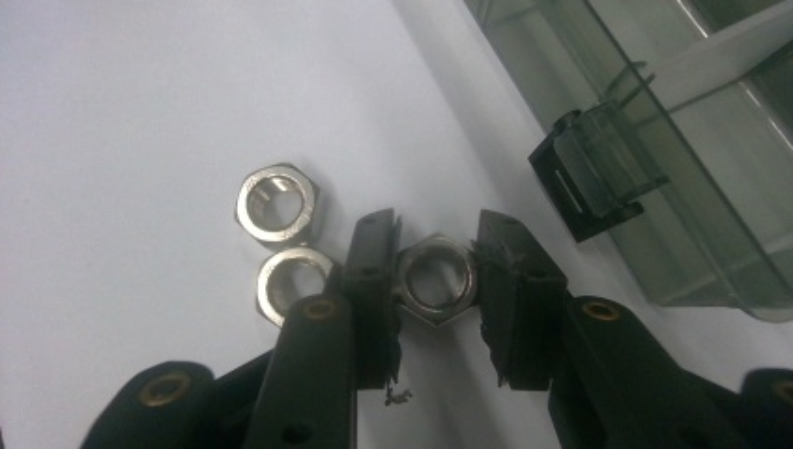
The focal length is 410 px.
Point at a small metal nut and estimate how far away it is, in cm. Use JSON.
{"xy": [438, 249], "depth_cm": 9.0}
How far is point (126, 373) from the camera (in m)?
0.11
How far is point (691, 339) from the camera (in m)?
0.10
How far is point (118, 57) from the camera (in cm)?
13.1
